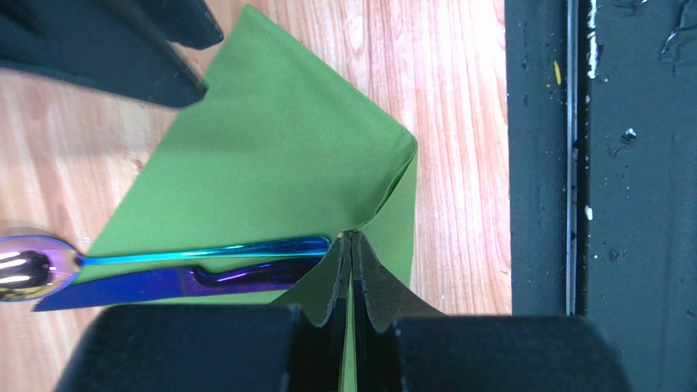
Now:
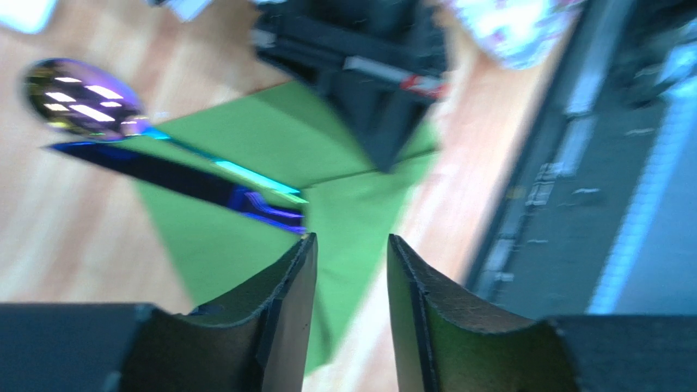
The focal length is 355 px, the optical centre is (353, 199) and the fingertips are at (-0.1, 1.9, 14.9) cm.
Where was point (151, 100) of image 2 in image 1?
[71, 233]
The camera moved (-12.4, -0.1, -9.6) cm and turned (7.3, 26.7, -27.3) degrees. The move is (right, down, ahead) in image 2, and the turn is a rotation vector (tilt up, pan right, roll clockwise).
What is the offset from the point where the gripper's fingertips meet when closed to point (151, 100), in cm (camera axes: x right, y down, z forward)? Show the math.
In image 1: (71, 233)
Lens distortion: small
With the camera's turn undone = (71, 233) rotated by (-7.3, -26.7, 27.3) degrees = (-377, 19)
Disparity in x = -377 - 151 = -528 px
Pixels from centre = -377 - 353 = -730 px
Depth = (focal length * move right - pixels from centre * move ahead) / disparity = (355 * (-12.4) - (-730) * (-9.6)) / (-528) = (-4402 - 7008) / (-528) = -11410 / (-528) = 21.6 cm
Right of the camera ~ -12.5 cm
Down from the camera ~ -6.1 cm
From the fingertips = (right, down, depth) - fingertips = (-12.5, -6.1, 21.6) - (-0.1, 1.9, 14.9) = (-12.4, -8.0, 6.7) cm
Would closing now pinch that exact spot? no
